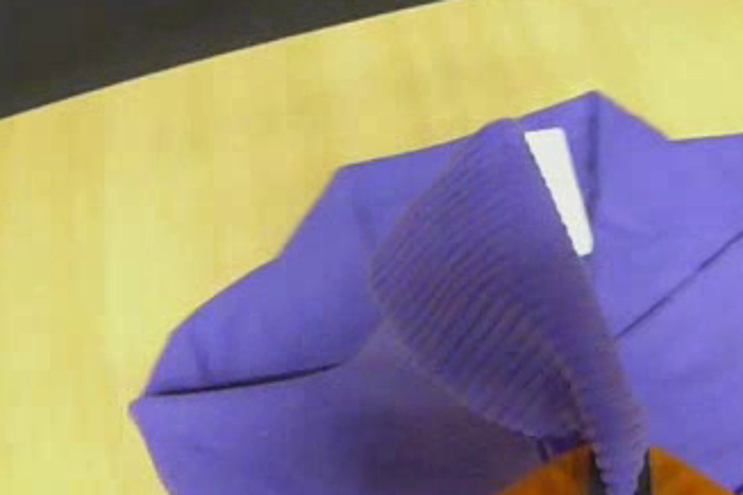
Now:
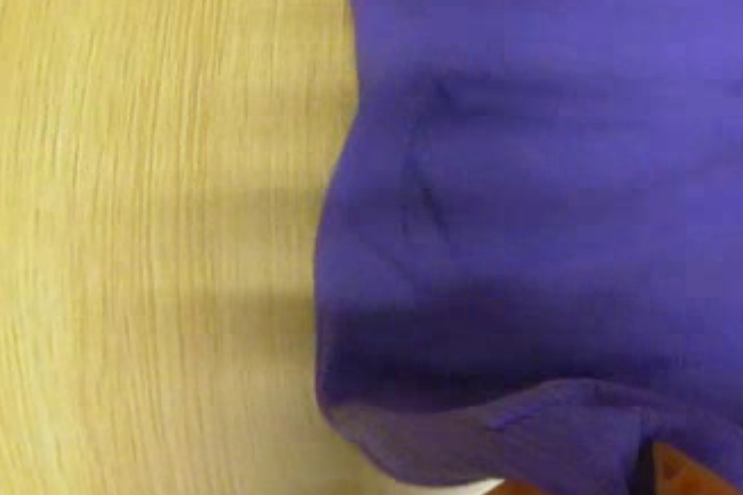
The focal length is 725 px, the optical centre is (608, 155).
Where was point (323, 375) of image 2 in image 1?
out of view
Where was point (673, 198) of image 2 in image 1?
out of view
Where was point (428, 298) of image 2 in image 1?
out of view
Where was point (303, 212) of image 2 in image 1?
out of view
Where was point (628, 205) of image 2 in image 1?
out of view
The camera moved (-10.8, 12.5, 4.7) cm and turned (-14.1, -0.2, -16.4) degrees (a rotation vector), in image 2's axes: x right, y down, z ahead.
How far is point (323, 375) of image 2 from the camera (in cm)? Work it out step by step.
In image 1: out of view, so can't triangulate
Estimated depth ~ 24.9 cm
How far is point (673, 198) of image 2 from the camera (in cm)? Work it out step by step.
In image 1: out of view, so can't triangulate
Estimated depth ~ 29.4 cm
